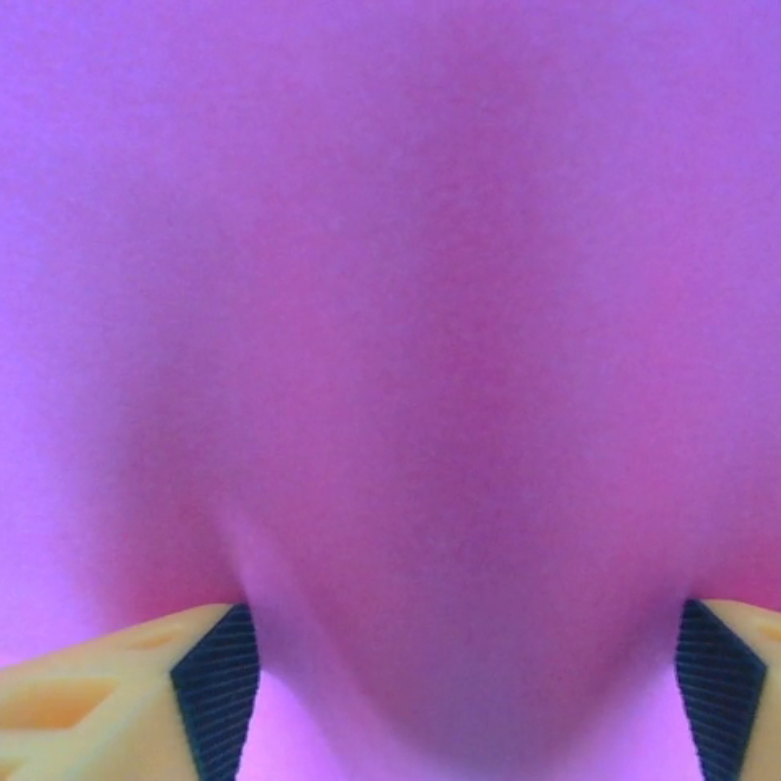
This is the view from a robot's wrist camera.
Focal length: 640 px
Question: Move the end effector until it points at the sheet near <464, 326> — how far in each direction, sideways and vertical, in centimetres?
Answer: Left 0.1cm, then up 4.6cm

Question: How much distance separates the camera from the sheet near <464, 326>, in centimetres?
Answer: 7.5cm

